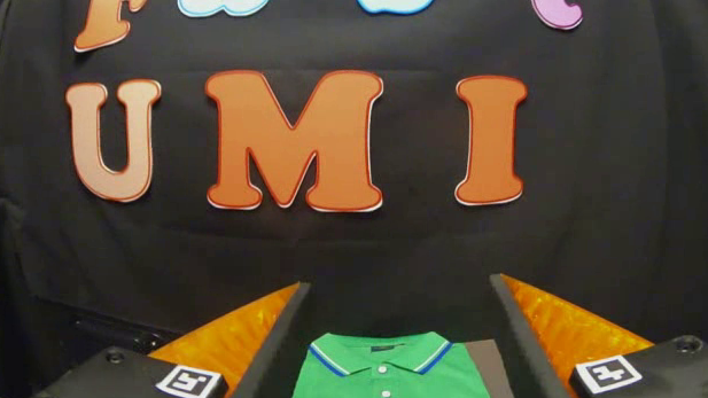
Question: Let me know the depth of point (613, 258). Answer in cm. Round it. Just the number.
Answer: 97

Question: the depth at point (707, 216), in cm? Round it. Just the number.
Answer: 78

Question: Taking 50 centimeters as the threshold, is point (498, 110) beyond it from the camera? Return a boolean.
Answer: True

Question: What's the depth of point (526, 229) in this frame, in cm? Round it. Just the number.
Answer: 95

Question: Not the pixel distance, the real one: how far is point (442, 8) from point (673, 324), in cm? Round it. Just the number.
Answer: 142

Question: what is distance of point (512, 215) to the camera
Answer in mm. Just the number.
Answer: 940

